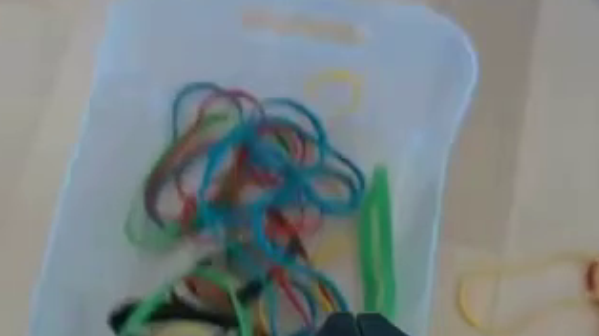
Report the depth value at point [514, 88].
Answer: 32.8 centimeters.
Please tell me the depth of point [355, 121] as seen from the camera.
Answer: 31.5 centimeters.
Please tell me the depth of point [33, 149] as seen from the camera.
Answer: 29.8 centimeters.
At what distance from the camera does point [470, 170] appear?
Answer: 31.1 centimeters.
From where this photo was taken, how far away is point [210, 151]?
Answer: 29.2 centimeters.
If I'm looking through this camera, how far away is point [18, 279]?
Answer: 27.6 centimeters.
Point [212, 132] is how far from the camera?
Answer: 30.2 centimeters.
How far apart, point to point, are point [470, 170] and point [212, 132]?
Answer: 12.8 centimeters.
